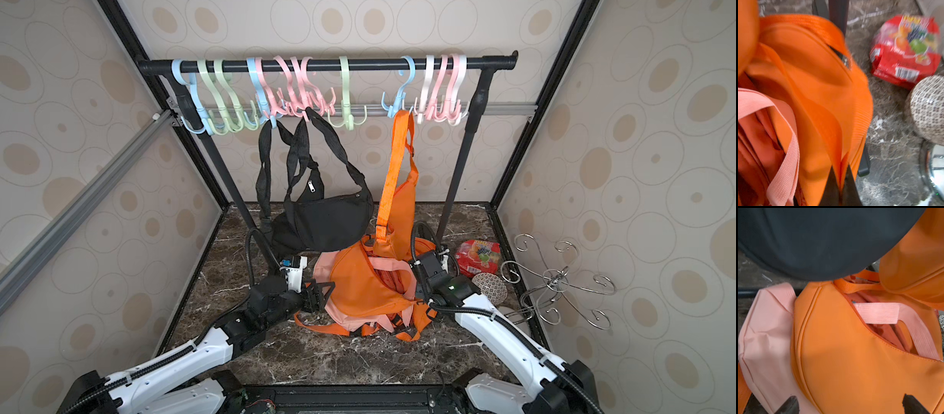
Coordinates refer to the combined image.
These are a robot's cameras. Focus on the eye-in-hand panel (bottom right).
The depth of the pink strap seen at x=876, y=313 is 28.4 centimetres.
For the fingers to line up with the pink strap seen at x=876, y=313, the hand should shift 5.4 centimetres right.
